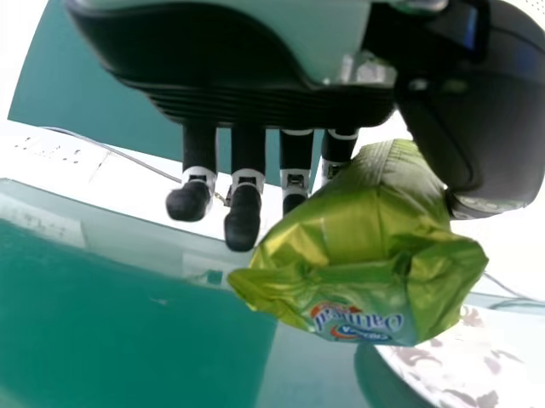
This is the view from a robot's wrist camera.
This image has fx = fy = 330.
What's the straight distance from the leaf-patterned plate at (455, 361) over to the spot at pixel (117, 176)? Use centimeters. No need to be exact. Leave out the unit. 43
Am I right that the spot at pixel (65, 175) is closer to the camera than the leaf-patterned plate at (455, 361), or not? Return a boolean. false
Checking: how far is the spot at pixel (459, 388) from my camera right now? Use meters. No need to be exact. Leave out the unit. 0.16
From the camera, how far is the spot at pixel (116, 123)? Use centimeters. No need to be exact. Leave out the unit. 46
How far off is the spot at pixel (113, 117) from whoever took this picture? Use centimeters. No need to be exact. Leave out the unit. 46
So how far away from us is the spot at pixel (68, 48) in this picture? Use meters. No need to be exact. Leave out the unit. 0.44
